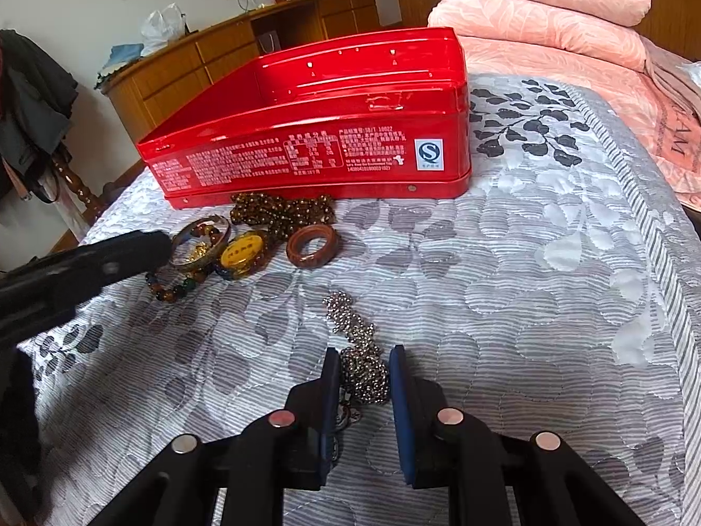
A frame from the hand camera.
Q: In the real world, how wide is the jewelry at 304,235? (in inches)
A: Approx. 1 in
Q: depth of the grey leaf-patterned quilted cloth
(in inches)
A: Approx. 5 in
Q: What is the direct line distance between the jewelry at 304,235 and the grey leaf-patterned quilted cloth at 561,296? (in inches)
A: Approx. 5 in
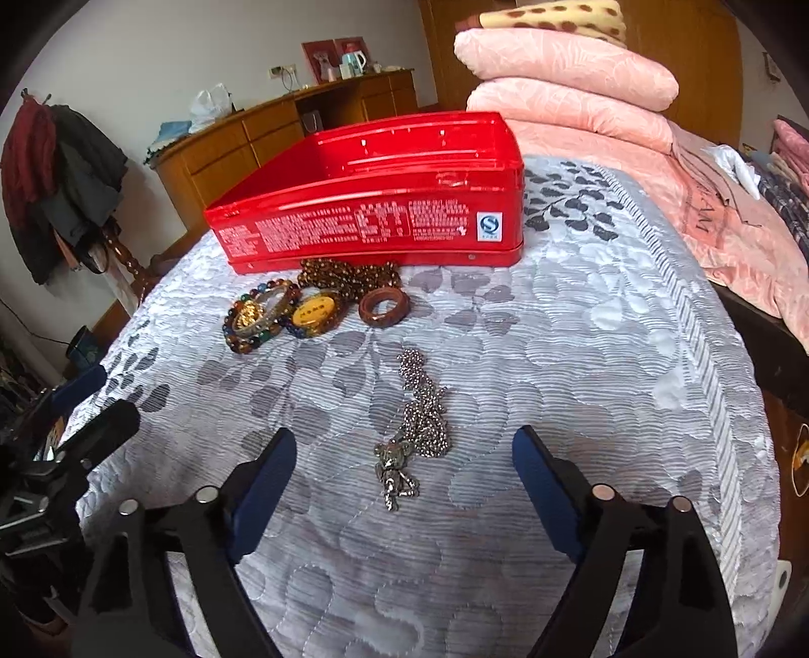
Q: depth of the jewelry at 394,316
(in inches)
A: Approx. 7 in
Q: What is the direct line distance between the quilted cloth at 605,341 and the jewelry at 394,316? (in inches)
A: Approx. 5 in
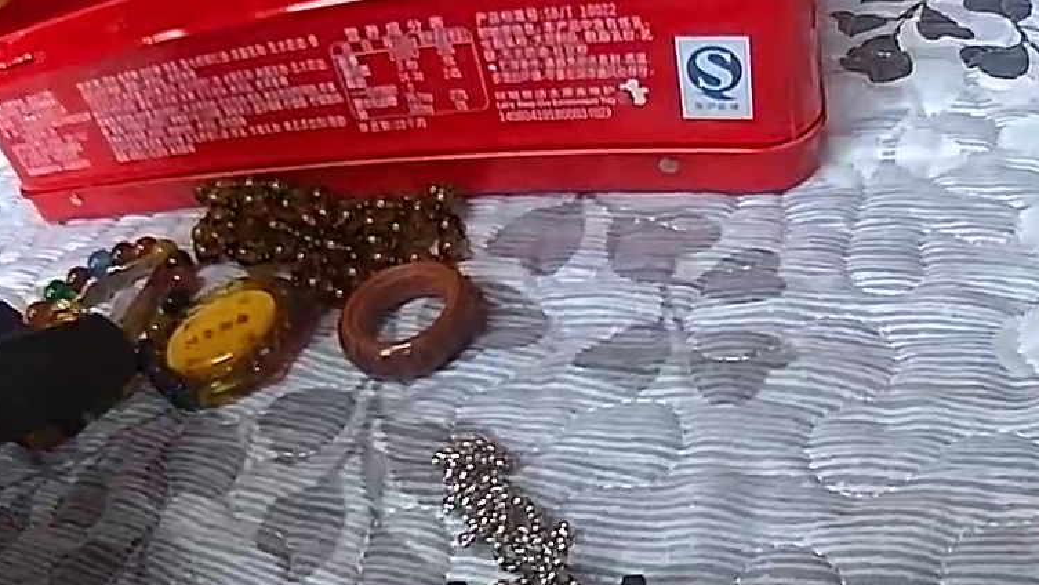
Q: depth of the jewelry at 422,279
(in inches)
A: Approx. 7 in
